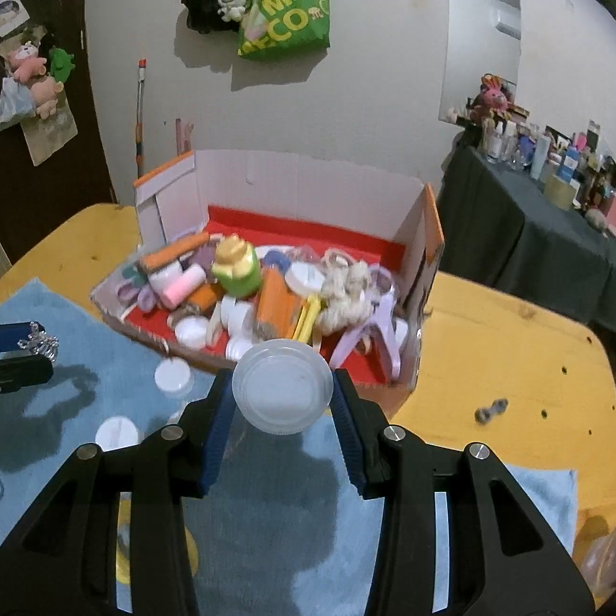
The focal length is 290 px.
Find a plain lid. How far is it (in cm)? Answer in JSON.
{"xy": [281, 381], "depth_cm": 11.6}
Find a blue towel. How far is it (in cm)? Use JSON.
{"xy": [286, 538], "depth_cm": 13.9}
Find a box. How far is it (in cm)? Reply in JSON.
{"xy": [271, 197], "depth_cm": 33.3}
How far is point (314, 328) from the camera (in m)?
0.224
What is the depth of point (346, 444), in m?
0.084
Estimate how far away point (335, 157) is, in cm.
106.9
